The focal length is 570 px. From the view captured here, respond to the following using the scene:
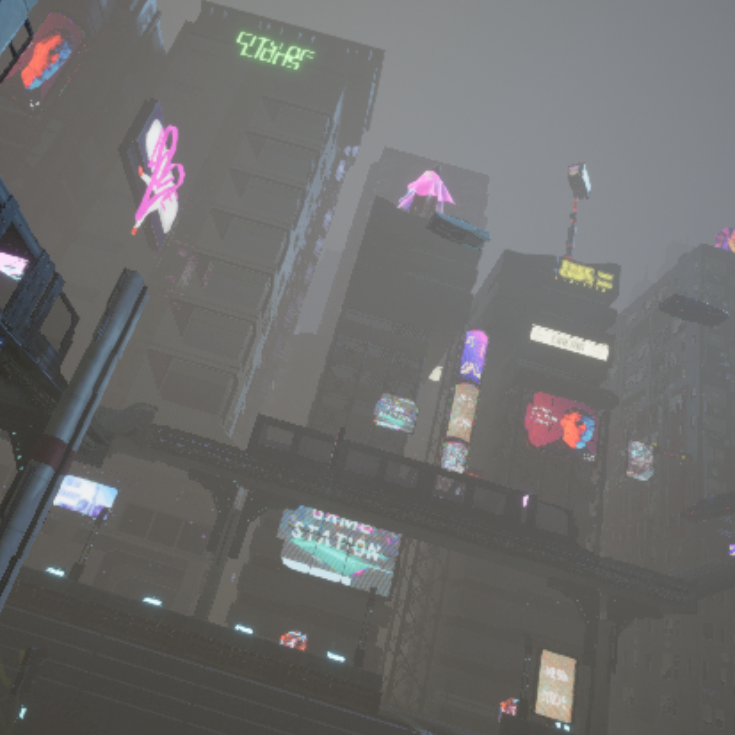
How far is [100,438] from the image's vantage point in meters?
27.5

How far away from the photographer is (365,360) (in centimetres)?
5332

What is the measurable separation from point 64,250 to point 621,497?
65.6m

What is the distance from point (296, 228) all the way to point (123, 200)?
19155 millimetres

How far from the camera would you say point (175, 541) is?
155 ft

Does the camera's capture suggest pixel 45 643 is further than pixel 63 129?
No

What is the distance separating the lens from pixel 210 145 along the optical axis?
215 feet

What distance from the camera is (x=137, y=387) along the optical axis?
171ft

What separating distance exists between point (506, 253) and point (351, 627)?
127 ft

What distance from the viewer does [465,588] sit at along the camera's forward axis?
149 feet

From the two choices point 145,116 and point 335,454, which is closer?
point 335,454

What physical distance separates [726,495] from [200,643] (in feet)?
126

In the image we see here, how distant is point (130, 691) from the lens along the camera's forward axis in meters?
29.5

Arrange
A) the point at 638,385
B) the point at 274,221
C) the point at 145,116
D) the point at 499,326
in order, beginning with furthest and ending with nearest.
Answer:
the point at 638,385 → the point at 274,221 → the point at 499,326 → the point at 145,116

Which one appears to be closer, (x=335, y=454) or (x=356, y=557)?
(x=335, y=454)

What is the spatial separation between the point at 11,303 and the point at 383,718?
94.3ft

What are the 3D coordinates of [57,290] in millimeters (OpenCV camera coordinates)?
(-11561, -2839, 20346)

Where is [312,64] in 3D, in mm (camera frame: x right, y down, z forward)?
(-7343, -38198, 73155)

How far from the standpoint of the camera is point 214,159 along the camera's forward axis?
64555 millimetres

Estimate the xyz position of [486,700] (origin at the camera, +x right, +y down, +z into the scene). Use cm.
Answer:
(866, 2473, 4228)

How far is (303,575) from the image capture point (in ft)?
142

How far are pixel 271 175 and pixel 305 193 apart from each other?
4294 mm

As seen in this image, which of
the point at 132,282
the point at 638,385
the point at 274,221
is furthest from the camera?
the point at 638,385
